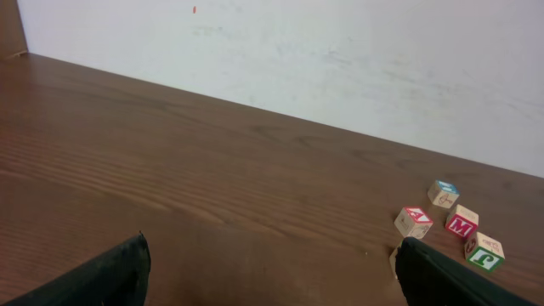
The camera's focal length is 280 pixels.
the block at column 484, row 253 depth along approach from the gripper tips (millimetres): 177
left-right and up-down from the tool axis to the block at column 484, row 253 (millimetres; count left and down as positive): [-260, 186]
